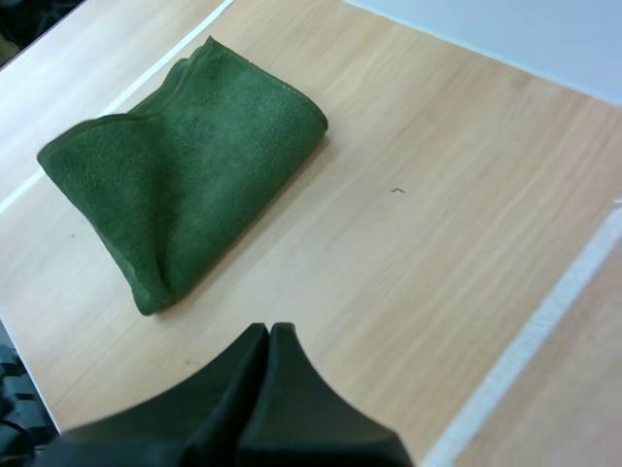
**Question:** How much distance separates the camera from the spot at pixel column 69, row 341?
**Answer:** about 30.3 cm

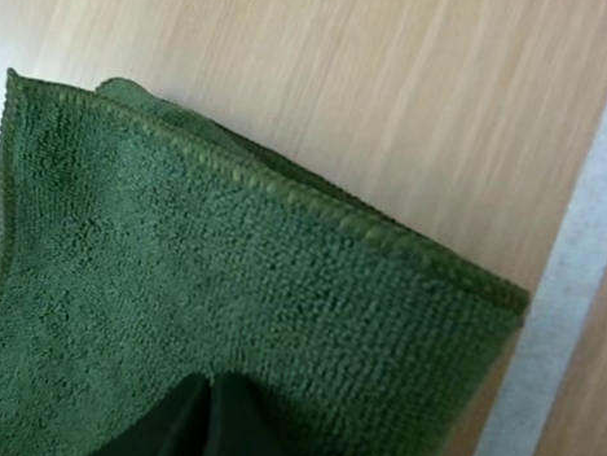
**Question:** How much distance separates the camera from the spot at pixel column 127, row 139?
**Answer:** about 13.8 cm

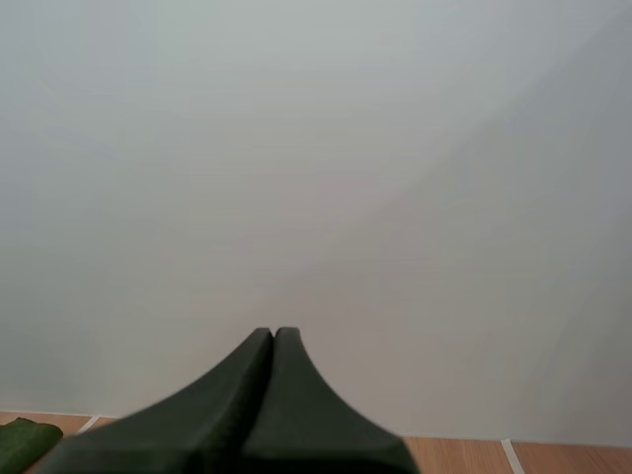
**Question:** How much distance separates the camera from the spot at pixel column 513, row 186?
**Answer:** about 43.7 cm

